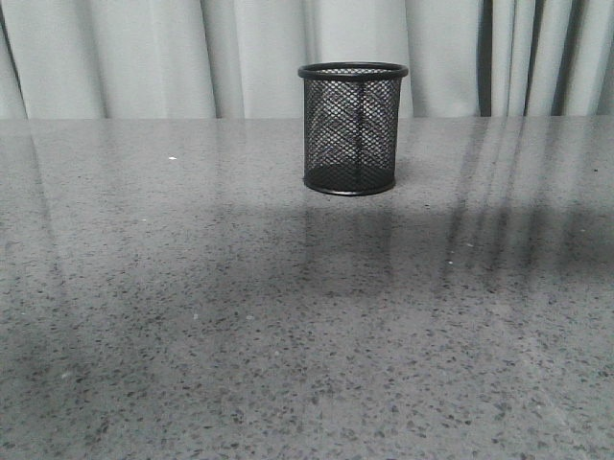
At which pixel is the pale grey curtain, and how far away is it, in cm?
(59, 58), 63.7 cm
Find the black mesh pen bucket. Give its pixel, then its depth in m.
(356, 157), 0.371 m
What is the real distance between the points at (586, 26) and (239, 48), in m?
0.482
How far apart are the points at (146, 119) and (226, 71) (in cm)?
14.1
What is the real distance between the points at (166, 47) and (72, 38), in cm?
12.6
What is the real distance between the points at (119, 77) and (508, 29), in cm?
55.4
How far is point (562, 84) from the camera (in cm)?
73.7
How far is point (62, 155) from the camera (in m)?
0.687
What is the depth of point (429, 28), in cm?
67.2
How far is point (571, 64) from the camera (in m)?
0.695
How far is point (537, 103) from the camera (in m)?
0.689
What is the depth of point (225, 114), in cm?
71.5
